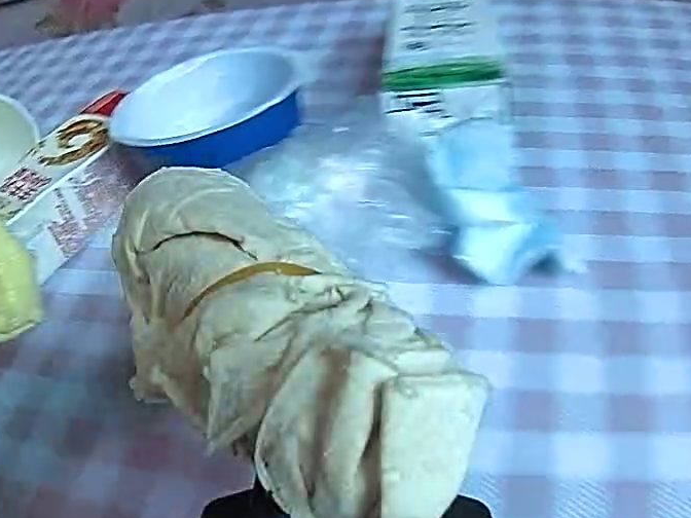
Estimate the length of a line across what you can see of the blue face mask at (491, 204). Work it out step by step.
True span ~ 5.8 cm
Opposite edges: (461, 120), (518, 278)
Span in the image = sqrt((518 - 461)**2 + (278 - 120)**2) = 168 px
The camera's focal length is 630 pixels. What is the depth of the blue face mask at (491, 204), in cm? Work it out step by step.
Depth = focal length * true span / span in the image = 630 * 5.8 / 168 = 21.8 cm
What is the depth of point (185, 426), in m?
0.20
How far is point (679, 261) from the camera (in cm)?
20.7
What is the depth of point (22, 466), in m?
0.19
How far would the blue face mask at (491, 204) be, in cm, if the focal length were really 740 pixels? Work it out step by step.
Depth = focal length * true span / span in the image = 740 * 5.8 / 168 = 25.5 cm
